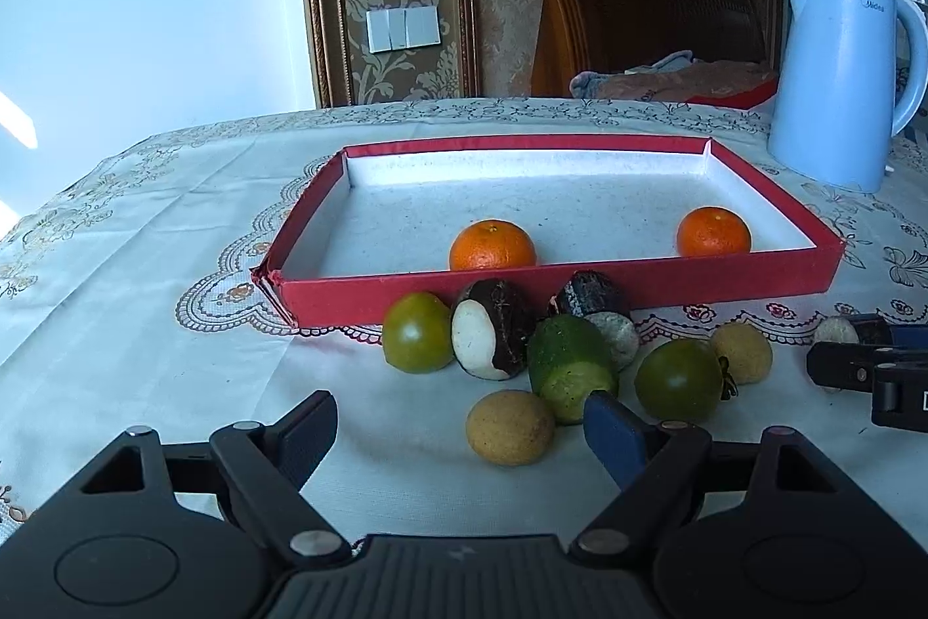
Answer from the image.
**For an observer way out past the blue kettle and the tan round fruit at <510, 427>, facing the camera, which would be the foreground object, the blue kettle or the tan round fruit at <510, 427>?**
the blue kettle

**If a second camera were placed far out along the first camera's view direction, facing back at it, which object would it see as more distant, the tan round fruit at <510, 427> or the blue kettle?**
the tan round fruit

**Dragging the mouse pointer from the blue kettle to the tan round fruit at <510, 427> in this image, which way would it move, left or right?**
left

**If the tan round fruit at <510, 427> were exchanged with the blue kettle, would the tan round fruit at <510, 427> have to travel leftward in the camera's view?**
no

